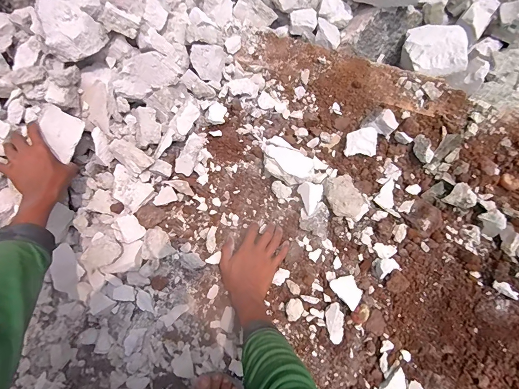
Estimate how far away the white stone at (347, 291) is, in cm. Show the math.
Endpoints: (331, 280), (356, 307)
Physical size ≈ 7.8 cm
Size in pixels = sqrt((356 - 331)^2 + (307 - 280)^2) = 37 px
Focal length ≈ 300 px
Distance = focal length * physical size / size in pixels = 300 * 7.8 / 37 = 63.2 cm
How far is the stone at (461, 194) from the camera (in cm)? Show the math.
Endpoints: (467, 184), (448, 204)
Physical size ≈ 6.8 cm
Size in pixels = sqrt((467 - 448)^2 + (204 - 184)^2) = 28 px
Distance = focal length * physical size / size in pixels = 300 * 6.8 / 28 = 72.9 cm
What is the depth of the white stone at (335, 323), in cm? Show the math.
Endpoints: (332, 303), (338, 344)
Physical size ≈ 8.5 cm
Size in pixels = sqrt((338 - 332)^2 + (344 - 303)^2) = 41 px
Distance = focal length * physical size / size in pixels = 300 * 8.5 / 41 = 62.2 cm
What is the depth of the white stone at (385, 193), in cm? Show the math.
Endpoints: (394, 181), (377, 205)
Physical size ≈ 7.1 cm
Size in pixels = sqrt((394 - 377)^2 + (205 - 181)^2) = 29 px
Distance = focal length * physical size / size in pixels = 300 * 7.1 / 29 = 73.4 cm
